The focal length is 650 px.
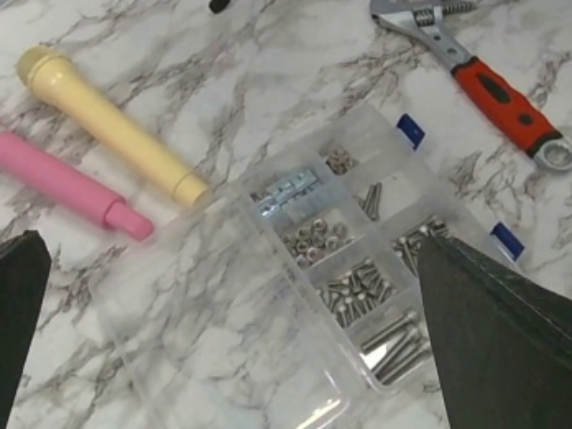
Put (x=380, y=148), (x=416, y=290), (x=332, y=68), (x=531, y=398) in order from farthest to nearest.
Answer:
(x=332, y=68) → (x=380, y=148) → (x=416, y=290) → (x=531, y=398)

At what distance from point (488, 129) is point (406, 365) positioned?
0.222 metres

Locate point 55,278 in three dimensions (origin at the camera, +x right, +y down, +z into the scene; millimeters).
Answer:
(-189, 52, 523)

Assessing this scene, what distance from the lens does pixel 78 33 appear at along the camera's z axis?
2.133 ft

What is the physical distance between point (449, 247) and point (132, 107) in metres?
0.510

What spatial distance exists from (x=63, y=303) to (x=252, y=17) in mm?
332

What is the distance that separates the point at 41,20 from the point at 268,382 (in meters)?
0.452

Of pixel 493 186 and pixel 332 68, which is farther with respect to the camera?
pixel 332 68

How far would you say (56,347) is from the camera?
1.624ft

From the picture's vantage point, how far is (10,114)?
60.7cm

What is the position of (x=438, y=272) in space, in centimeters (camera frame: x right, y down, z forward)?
(3.2, 1.2, 13.7)

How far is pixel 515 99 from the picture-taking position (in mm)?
553

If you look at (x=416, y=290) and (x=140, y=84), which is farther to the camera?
(x=140, y=84)

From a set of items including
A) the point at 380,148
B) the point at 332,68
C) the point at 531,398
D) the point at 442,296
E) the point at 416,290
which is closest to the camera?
the point at 531,398

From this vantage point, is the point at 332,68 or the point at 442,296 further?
the point at 332,68

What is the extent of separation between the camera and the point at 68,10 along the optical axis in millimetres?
667

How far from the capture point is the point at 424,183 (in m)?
0.512

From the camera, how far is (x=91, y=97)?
56.2 centimetres

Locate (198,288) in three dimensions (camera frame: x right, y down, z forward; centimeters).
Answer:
(-6.9, 5.8, 51.0)

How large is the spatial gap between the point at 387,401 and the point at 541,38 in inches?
14.54

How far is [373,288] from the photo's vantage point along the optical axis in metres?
0.492

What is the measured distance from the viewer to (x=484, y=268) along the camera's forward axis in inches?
4.72

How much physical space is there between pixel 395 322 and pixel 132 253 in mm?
217
